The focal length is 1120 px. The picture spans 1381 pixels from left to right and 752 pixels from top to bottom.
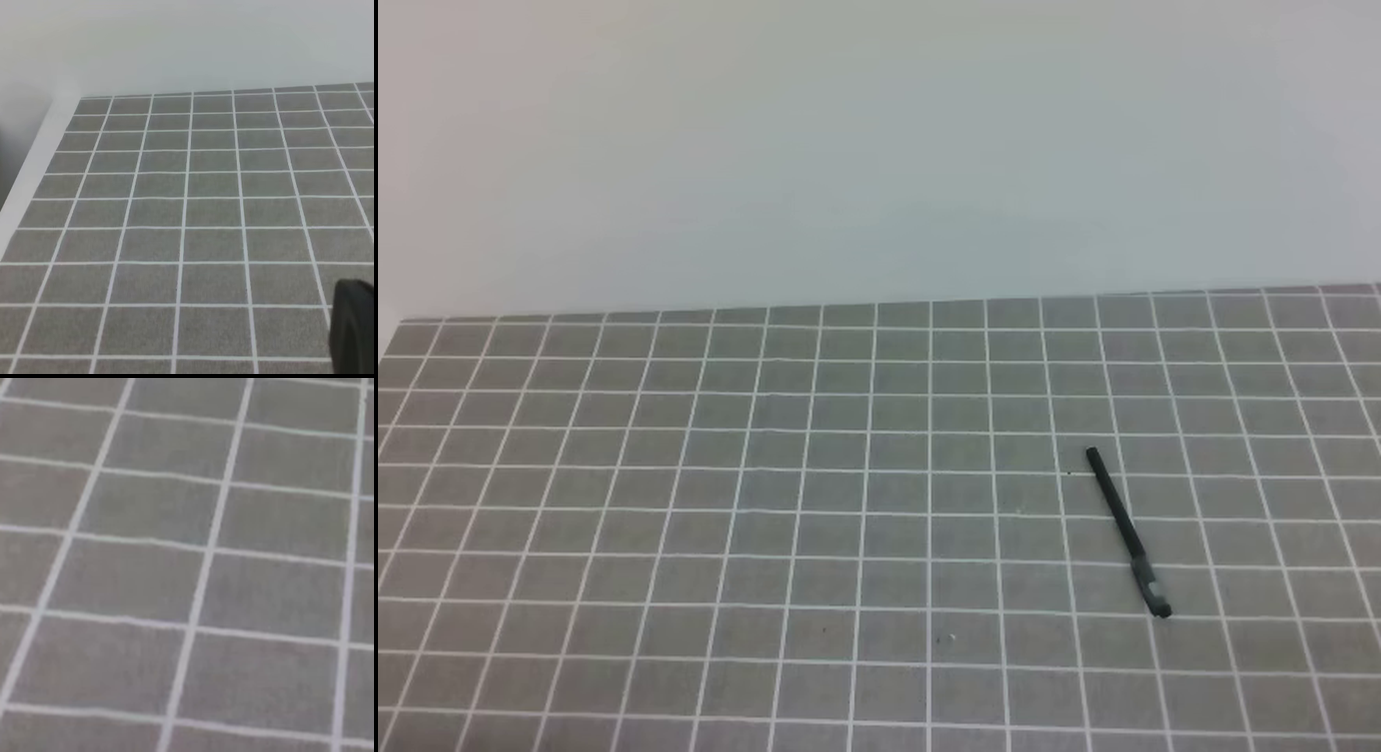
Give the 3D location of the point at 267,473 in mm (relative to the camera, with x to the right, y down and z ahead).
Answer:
(30, -34, 422)

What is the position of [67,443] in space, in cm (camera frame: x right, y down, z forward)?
(-4.5, -4.6, 43.3)

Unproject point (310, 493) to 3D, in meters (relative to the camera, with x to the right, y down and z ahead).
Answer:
(0.045, -0.026, 0.413)

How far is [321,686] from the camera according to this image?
1.112ft

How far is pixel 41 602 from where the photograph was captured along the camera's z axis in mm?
366

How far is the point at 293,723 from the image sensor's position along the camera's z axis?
328 mm

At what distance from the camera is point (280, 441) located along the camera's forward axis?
438mm

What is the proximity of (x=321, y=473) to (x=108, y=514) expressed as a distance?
0.08 metres

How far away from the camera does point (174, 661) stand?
1.138 ft

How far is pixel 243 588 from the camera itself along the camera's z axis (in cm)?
37.3

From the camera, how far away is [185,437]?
438 millimetres

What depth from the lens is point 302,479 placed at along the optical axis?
1.376 ft

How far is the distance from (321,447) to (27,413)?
11.5cm

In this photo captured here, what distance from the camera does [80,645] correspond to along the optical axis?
0.35 metres

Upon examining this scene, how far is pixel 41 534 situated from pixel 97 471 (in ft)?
0.13
